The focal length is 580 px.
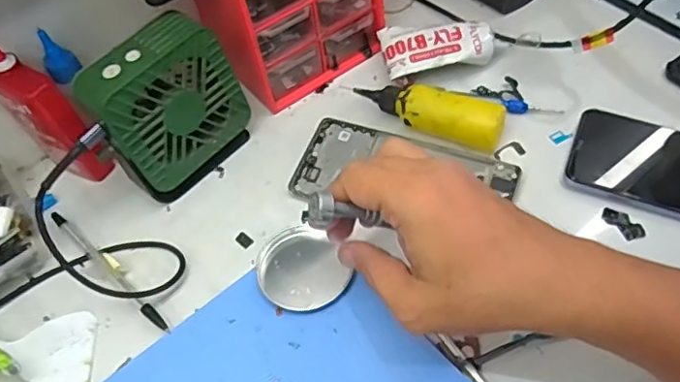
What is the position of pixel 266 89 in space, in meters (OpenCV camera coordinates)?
(-0.059, -0.082, 0.480)

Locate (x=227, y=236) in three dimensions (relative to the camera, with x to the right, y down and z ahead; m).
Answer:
(-0.083, 0.033, 0.434)

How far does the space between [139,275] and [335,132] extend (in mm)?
181

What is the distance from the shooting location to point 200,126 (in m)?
0.437

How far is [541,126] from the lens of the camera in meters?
0.460

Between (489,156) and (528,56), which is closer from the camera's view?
(489,156)

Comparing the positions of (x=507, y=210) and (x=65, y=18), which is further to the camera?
(x=65, y=18)

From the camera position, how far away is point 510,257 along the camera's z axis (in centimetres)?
27.4

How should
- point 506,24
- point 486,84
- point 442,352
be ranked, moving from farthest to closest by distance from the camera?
1. point 506,24
2. point 486,84
3. point 442,352

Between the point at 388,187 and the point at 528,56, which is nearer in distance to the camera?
the point at 388,187

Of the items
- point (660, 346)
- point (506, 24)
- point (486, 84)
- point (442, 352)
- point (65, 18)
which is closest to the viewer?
point (660, 346)

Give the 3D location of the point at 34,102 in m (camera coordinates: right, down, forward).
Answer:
(-0.206, -0.060, 0.409)

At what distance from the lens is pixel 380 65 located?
510 mm

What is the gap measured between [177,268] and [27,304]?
108 mm

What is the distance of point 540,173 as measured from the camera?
1.423 feet

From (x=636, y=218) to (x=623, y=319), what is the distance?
163 millimetres

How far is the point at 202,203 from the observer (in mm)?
454

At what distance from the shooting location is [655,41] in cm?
49.9

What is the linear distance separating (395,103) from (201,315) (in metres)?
0.214

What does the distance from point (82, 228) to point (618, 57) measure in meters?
0.457

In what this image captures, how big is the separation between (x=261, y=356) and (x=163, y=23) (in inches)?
9.08

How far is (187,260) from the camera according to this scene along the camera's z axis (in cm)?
42.4

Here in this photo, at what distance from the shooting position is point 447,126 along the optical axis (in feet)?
1.437
